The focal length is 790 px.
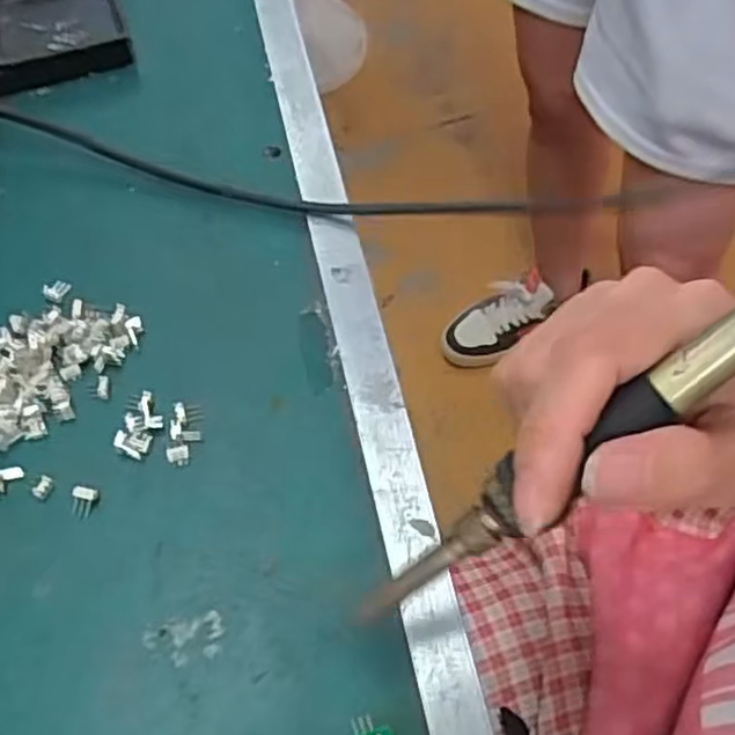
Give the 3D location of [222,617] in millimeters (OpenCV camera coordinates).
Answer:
(-50, 86, 261)

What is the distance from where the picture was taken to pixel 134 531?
277mm

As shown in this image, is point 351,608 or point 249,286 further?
point 249,286

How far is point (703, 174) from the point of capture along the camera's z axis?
0.712m

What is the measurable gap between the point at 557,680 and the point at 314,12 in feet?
4.718

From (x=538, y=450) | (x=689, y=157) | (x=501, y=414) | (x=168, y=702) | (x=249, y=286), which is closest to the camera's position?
(x=538, y=450)

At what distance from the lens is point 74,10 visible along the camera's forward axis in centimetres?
41.1

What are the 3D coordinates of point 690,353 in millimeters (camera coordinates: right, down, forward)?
(81, -2, 203)

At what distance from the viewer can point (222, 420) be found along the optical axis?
0.982 feet

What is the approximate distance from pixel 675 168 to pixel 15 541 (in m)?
0.632

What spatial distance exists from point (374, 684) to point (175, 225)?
0.211 metres

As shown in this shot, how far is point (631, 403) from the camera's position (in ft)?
0.673

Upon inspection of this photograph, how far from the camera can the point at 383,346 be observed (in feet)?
1.039

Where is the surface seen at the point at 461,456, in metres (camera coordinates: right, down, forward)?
(0.134, 0.137, 1.163)

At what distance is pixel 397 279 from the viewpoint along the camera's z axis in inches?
49.10

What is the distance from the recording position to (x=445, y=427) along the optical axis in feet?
3.820

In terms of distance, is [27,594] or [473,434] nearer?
[27,594]

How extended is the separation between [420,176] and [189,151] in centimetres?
111.4

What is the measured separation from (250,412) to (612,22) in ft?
1.829

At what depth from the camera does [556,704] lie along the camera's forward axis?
374 mm

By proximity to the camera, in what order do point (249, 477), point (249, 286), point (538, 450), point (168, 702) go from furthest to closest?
1. point (249, 286)
2. point (249, 477)
3. point (168, 702)
4. point (538, 450)

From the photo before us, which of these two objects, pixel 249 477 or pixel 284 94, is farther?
pixel 284 94
